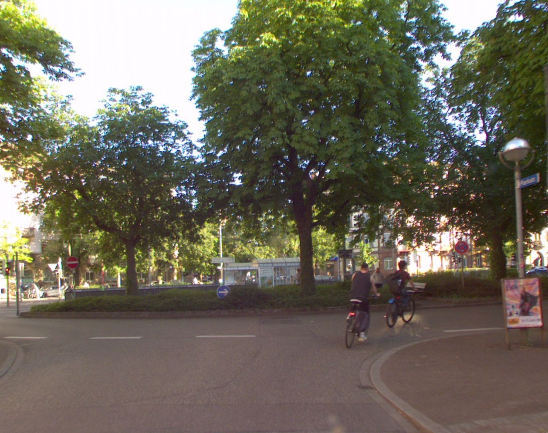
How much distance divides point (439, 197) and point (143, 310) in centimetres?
1771

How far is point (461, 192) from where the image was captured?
21754 mm

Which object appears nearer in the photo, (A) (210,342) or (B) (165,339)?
(A) (210,342)

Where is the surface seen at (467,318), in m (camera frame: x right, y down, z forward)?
(5.65, 3.02, 12.79)

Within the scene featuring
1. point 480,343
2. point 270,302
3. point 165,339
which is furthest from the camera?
point 270,302

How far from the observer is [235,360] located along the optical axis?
7224mm

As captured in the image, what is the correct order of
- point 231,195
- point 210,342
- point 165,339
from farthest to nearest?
1. point 231,195
2. point 165,339
3. point 210,342

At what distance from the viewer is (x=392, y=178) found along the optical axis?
24137 mm

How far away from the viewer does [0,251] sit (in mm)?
46013

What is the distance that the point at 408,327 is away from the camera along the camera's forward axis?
11.1m

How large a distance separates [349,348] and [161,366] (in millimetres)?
3717

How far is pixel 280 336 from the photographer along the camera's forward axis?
32.9ft

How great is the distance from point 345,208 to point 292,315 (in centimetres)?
724

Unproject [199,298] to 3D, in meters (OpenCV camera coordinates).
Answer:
(-3.34, 3.54, 17.85)

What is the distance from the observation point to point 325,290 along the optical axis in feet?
70.9

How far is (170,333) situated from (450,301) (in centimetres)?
1259

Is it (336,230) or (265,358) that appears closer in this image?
(265,358)

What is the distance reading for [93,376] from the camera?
248 inches

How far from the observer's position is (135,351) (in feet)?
27.9

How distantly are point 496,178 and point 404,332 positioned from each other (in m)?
15.0

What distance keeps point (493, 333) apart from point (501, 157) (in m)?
3.76

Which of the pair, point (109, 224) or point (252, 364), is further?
point (109, 224)

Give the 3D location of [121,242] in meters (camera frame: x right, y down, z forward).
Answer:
(-8.32, 1.38, 22.20)
